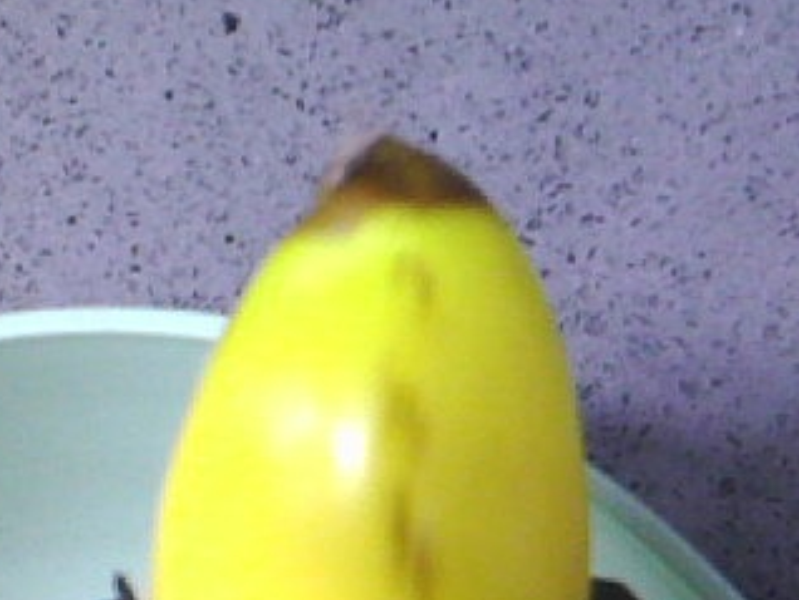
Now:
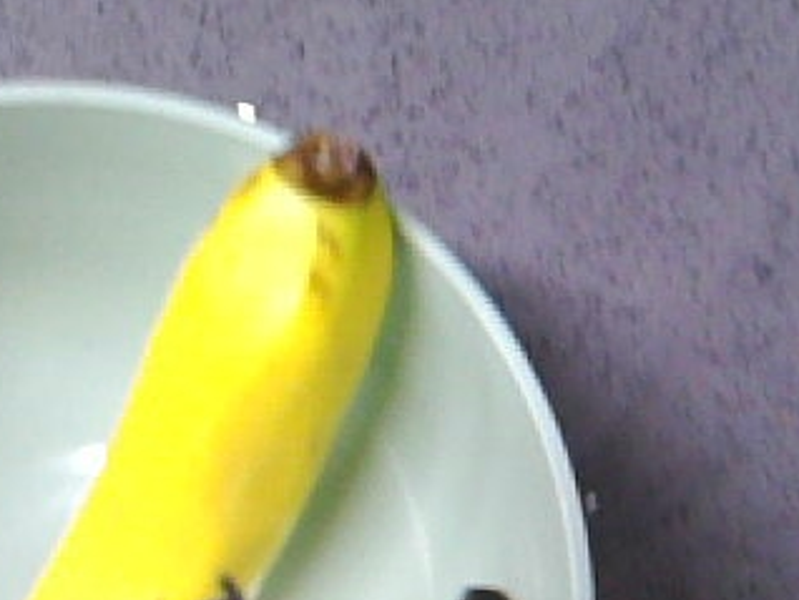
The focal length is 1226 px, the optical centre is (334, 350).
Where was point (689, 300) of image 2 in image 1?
out of view
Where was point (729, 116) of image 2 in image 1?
out of view
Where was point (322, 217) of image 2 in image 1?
moved
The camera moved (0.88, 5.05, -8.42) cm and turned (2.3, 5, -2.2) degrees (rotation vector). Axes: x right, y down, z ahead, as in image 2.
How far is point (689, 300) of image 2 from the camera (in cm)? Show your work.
Same point in image 1: out of view, so can't triangulate
Estimated depth ≈ 32.2 cm
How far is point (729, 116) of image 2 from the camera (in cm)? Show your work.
Same point in image 1: out of view, so can't triangulate
Estimated depth ≈ 34.1 cm
